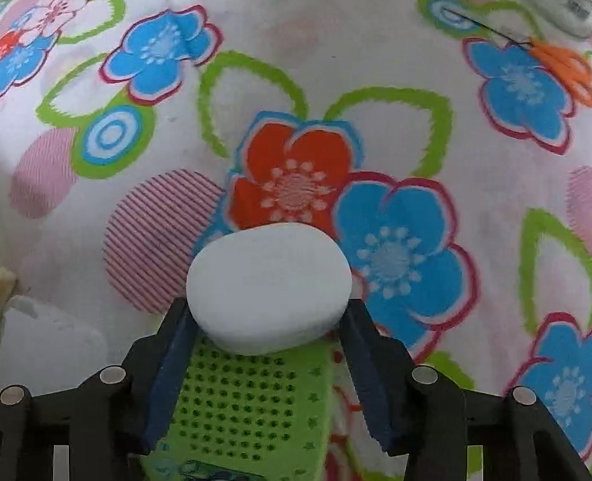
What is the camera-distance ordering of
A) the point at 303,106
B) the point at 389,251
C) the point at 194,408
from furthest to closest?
the point at 303,106 > the point at 389,251 > the point at 194,408

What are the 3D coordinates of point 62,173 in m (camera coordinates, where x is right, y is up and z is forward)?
(-0.122, 0.034, 0.153)

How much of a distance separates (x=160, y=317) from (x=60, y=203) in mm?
82

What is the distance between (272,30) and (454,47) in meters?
0.110

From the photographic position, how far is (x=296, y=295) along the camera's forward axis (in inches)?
4.27

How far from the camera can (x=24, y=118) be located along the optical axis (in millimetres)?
166

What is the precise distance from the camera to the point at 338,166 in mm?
150

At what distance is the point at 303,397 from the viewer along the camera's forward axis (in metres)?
0.114

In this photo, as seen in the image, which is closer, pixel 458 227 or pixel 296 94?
pixel 458 227

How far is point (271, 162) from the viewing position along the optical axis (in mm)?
152

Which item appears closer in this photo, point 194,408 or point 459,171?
point 194,408

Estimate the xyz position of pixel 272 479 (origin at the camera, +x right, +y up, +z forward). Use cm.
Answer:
(-0.7, -8.5, 10.3)

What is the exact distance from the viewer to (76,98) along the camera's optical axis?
0.168 m

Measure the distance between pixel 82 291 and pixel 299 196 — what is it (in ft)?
0.347

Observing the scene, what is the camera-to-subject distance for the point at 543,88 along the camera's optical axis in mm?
165

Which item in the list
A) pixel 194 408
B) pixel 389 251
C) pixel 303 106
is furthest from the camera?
pixel 303 106

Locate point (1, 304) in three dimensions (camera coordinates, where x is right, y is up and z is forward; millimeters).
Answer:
(-146, -35, 129)

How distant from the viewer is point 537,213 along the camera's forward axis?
0.467 ft

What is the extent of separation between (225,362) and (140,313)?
4.3 cm

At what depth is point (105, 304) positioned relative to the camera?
13.4 centimetres

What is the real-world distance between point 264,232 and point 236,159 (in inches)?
1.99

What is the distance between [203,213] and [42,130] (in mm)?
125

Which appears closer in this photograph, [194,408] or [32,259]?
[194,408]
